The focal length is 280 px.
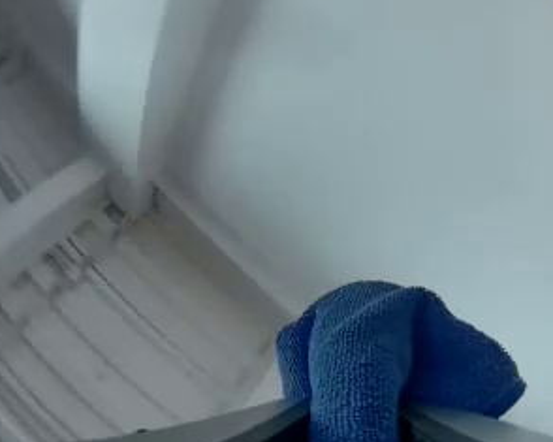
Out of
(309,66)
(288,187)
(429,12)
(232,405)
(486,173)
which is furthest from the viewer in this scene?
(232,405)

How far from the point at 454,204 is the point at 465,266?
28.0 centimetres

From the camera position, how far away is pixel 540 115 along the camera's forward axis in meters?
0.572

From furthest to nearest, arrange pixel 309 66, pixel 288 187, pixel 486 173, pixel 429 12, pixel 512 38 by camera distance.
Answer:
pixel 288 187 > pixel 309 66 > pixel 486 173 > pixel 429 12 > pixel 512 38

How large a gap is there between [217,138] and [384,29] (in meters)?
0.869

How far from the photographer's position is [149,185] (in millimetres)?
1696

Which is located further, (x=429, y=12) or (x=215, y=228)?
(x=215, y=228)

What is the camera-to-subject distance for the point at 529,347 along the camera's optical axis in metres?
0.885

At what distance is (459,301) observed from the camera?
1.023 m

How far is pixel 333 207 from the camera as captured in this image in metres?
1.186

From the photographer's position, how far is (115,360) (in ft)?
4.872

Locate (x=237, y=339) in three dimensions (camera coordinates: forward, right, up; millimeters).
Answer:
(1787, -275, -754)

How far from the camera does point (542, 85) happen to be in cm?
53.4

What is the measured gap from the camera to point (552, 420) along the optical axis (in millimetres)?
952

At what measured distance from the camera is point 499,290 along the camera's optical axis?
884 millimetres

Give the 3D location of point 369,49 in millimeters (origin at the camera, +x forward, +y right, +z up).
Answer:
(790, 254, 533)

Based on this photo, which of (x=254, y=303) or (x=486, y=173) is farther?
(x=254, y=303)

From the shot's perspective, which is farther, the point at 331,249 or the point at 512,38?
the point at 331,249

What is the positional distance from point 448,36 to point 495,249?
2.425 feet

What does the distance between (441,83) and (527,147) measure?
0.329 m

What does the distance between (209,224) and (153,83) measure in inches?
32.16

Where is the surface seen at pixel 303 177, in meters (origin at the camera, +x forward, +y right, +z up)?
(1.196, 0.109, 0.181)

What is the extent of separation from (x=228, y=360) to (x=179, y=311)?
428mm
